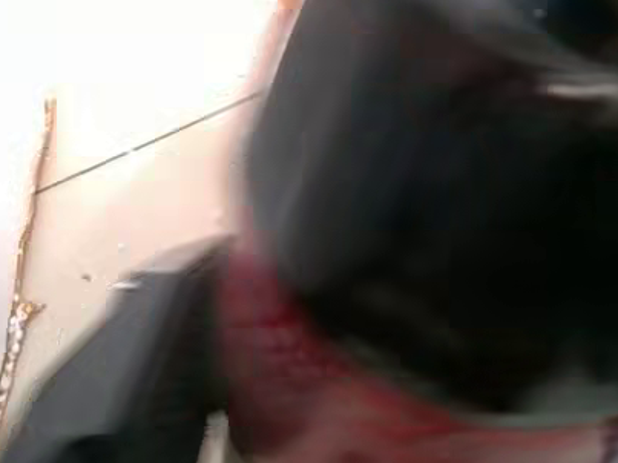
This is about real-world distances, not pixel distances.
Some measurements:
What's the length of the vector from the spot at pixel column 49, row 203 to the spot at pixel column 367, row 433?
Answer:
About 7.0 in.
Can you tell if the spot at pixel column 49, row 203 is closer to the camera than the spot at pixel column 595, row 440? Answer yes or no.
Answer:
No.
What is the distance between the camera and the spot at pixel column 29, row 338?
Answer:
About 6.7 in.
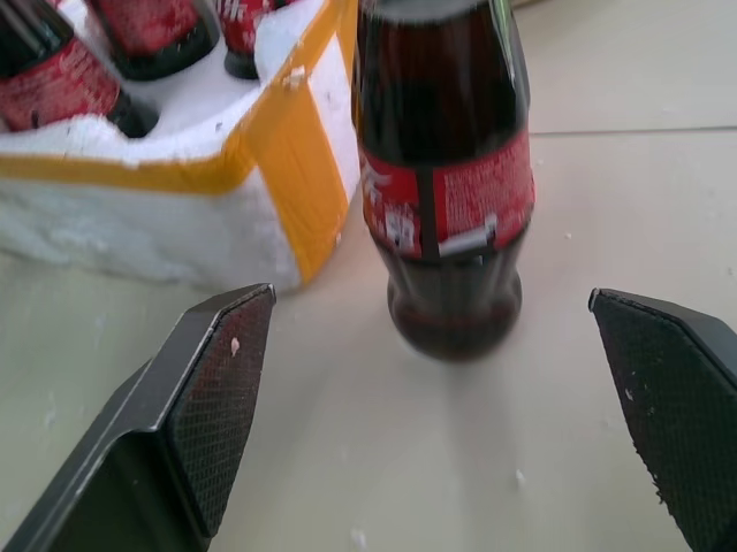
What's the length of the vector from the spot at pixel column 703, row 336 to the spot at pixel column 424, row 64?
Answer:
About 3.0 in.
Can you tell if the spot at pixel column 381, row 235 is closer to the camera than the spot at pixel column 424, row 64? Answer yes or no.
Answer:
No.
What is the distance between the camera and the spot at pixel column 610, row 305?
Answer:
About 3.7 in.
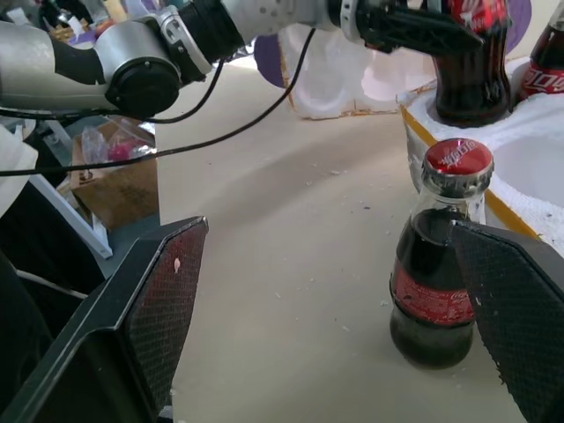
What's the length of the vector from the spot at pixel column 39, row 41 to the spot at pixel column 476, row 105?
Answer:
About 14.0 in.
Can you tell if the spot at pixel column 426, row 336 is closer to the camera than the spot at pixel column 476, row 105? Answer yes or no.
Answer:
Yes.
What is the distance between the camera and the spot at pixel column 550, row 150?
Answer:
About 10.2 in.
